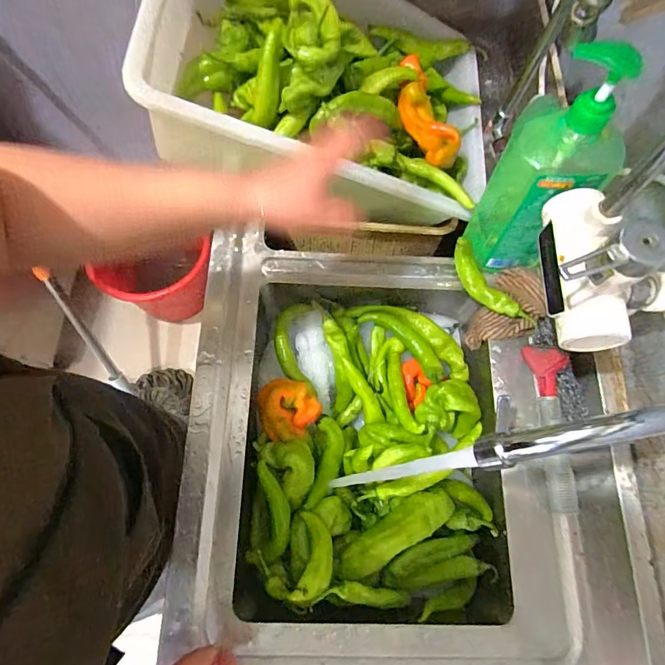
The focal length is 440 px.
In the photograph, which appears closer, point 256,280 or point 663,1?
point 663,1

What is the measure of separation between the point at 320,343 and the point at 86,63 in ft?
2.656

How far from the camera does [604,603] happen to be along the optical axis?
1.651 feet

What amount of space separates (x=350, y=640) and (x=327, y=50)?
655mm

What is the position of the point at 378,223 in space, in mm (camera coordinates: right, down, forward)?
(69, -164, 656)

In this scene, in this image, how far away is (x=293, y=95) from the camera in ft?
1.797

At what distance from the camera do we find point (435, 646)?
46.3 cm

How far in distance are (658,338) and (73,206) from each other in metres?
0.579

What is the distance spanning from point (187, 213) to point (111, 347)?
1050 millimetres

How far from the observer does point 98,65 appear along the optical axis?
0.922 metres

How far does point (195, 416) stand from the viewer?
1.728 feet

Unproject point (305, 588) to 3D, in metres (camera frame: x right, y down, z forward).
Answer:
(-0.030, 0.286, 0.489)

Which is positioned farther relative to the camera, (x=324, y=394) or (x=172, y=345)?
(x=172, y=345)

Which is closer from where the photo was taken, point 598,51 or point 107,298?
point 598,51

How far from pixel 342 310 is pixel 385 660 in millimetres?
424

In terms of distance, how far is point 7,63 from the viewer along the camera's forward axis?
0.926 metres

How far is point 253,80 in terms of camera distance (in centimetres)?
57.3

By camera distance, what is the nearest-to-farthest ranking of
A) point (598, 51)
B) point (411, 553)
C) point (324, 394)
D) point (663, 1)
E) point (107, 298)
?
point (663, 1) < point (598, 51) < point (411, 553) < point (324, 394) < point (107, 298)

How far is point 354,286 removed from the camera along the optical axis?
60.4cm

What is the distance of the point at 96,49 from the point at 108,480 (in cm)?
91.7

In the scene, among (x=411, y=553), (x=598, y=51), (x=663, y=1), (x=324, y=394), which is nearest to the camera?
(x=663, y=1)

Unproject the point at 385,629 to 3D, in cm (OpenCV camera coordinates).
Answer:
(5.7, 32.0, 47.2)

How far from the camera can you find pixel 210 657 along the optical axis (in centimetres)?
39.6
